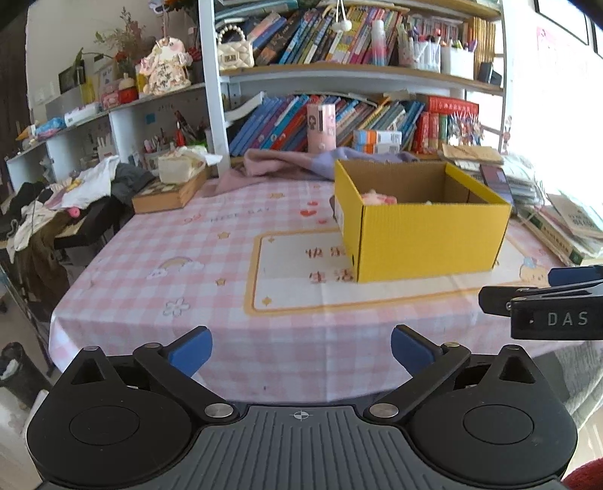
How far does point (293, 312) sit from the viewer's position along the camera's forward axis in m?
0.35

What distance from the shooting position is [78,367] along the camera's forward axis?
0.217 ft

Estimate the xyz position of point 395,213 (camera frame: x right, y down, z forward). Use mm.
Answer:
(111, -56, 324)

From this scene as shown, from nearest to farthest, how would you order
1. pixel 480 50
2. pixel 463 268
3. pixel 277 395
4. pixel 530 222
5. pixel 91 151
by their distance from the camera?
pixel 463 268 → pixel 277 395 → pixel 530 222 → pixel 480 50 → pixel 91 151

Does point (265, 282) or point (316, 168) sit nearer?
point (265, 282)

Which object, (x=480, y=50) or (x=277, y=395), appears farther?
(x=480, y=50)

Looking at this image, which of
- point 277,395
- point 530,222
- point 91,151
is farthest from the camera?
point 91,151

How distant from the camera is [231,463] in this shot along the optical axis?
0.04 m

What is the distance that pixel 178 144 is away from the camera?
0.77 meters

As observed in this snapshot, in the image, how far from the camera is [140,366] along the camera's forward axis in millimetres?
79

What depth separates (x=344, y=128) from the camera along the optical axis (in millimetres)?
813

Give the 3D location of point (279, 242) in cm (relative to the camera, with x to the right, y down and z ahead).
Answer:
(-4.0, -3.0, 48.5)

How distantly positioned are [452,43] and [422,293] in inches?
31.09

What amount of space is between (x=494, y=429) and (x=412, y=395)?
0.03 m

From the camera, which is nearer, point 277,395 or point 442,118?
point 277,395

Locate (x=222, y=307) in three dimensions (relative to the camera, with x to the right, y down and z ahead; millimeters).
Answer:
(-105, 63, 358)

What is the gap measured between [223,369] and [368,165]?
0.43 metres

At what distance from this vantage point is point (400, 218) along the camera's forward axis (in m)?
0.33

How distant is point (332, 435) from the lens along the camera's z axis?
5.2cm

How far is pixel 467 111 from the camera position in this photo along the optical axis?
0.77m

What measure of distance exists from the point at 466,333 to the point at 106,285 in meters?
0.58

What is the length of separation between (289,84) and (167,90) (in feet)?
1.43

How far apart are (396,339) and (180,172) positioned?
672 mm
